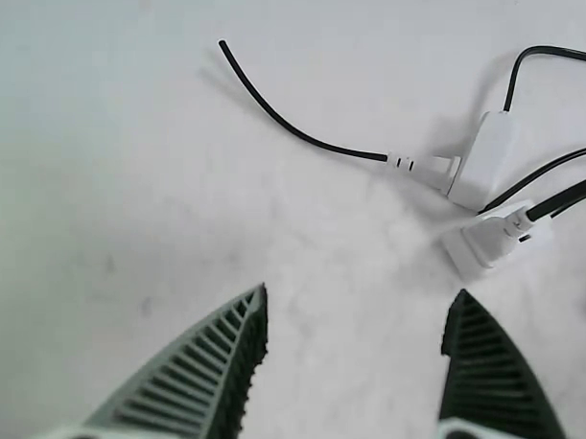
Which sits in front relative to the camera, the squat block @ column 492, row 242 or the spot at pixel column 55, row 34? The squat block @ column 492, row 242.
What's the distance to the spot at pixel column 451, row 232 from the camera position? 8.9 in.
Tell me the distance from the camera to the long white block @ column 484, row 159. 8.8 in.
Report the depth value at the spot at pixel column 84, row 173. 10.0 in.
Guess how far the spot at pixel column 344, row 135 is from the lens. 10.4 in.
